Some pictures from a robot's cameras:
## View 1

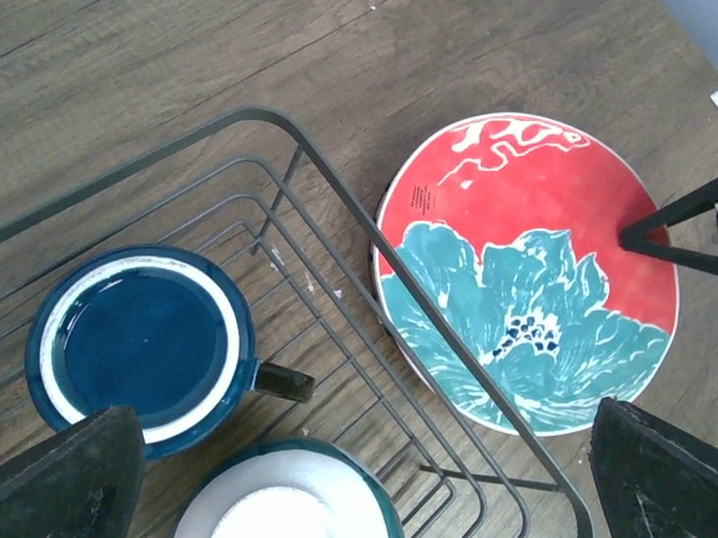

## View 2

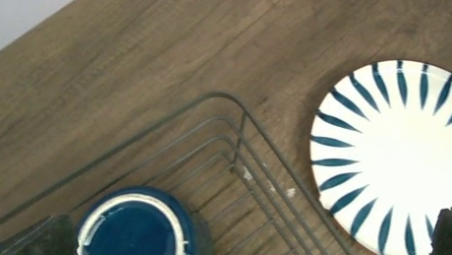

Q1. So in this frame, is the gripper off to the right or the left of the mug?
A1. right

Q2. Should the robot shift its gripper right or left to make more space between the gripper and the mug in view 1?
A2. right

